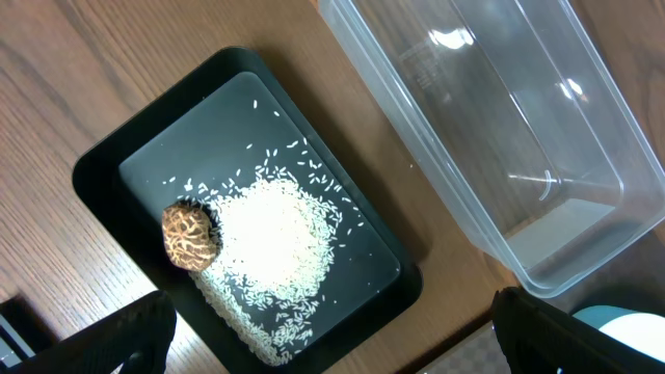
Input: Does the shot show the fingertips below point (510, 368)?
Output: No.
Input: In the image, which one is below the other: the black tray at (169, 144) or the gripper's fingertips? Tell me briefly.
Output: In the image, the gripper's fingertips are below the black tray at (169, 144).
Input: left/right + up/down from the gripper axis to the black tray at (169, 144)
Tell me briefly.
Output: Shift 153 mm to the left and 30 mm down.
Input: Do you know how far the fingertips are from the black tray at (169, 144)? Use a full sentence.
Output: Measured from the fingertips, the black tray is 275 mm away.
